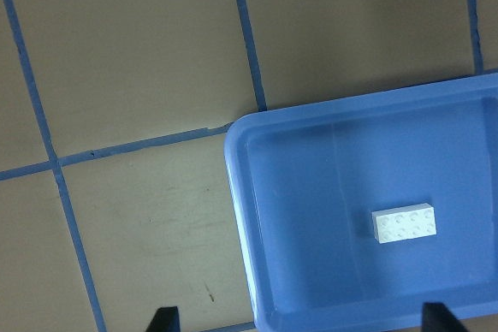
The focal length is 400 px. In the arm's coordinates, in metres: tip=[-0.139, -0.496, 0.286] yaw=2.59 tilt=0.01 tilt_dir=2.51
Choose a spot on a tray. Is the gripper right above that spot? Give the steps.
Tray: at (247, 247)
Spot straight below the gripper: (276, 191)
Error right in the picture: about -0.033 m
Error up in the picture: about -0.059 m
Picture right, in the arm's axes = (cos(yaw), sin(yaw)) = (cos(2.59), sin(2.59)) = (-0.852, 0.524)
Picture up, in the arm's axes = (-sin(yaw), cos(yaw)) = (-0.524, -0.852)
Move = error right * picture right + error up * picture up = -0.033 * (-0.852, 0.524) + (-0.059) * (-0.524, -0.852) = (0.059, 0.033) m
New position = tip + move = (-0.139, -0.496) + (0.059, 0.033) = (-0.080, -0.463) m
Length of the move = sqrt(0.059^2 + 0.033^2) = 0.068 m
Lined up (within 0.02 m)? 0.068 >= 0.02, so no
